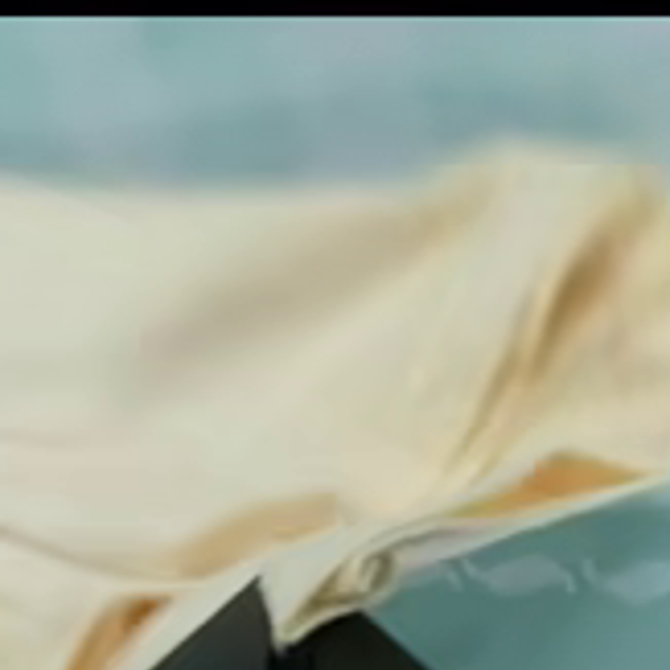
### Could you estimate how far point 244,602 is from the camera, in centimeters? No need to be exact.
17 cm.

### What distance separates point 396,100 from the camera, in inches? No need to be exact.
10 in.

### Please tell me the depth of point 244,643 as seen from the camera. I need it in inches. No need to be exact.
6 in.

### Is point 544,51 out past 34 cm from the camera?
No.

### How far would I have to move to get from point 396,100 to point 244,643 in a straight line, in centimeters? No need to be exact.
15 cm.

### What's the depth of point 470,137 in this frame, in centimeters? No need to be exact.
24 cm.

